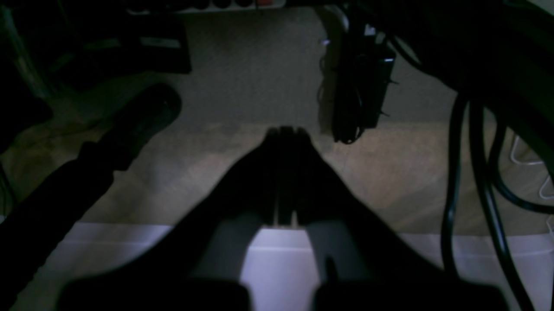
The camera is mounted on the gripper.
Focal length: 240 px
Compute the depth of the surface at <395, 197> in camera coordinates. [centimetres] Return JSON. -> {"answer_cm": 69.6}
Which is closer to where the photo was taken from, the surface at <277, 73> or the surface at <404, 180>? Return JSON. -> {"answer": "surface at <277, 73>"}
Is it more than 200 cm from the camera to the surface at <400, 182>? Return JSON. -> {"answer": false}
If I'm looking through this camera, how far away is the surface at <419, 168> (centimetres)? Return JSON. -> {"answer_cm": 61.6}
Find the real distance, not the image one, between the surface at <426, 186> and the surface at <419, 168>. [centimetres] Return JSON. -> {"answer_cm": 8.3}
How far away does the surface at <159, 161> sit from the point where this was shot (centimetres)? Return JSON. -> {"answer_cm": 61.9}
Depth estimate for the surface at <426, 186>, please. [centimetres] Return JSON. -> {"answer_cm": 66.2}
